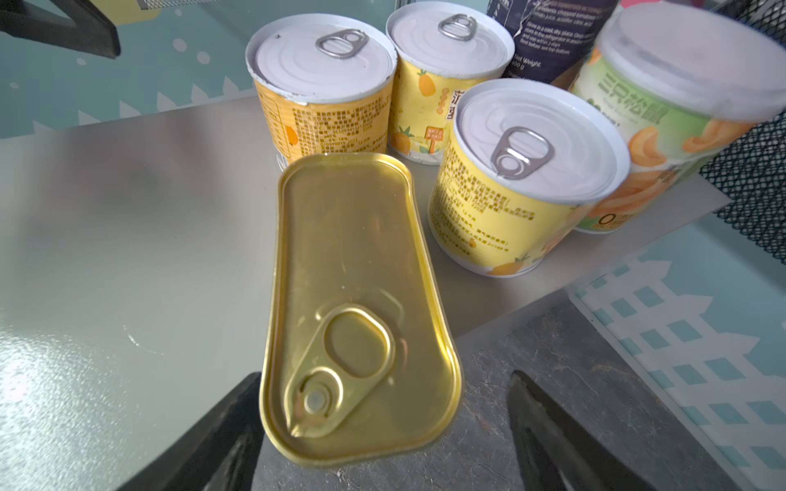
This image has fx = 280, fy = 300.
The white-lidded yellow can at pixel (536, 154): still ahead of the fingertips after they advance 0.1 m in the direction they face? no
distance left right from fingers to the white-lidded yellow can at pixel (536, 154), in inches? 2.6 in to the right to line up with the white-lidded yellow can at pixel (536, 154).
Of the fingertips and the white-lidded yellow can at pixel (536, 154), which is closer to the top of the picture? The white-lidded yellow can at pixel (536, 154) is closer to the top edge than the fingertips.
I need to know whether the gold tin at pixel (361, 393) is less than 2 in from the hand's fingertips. yes
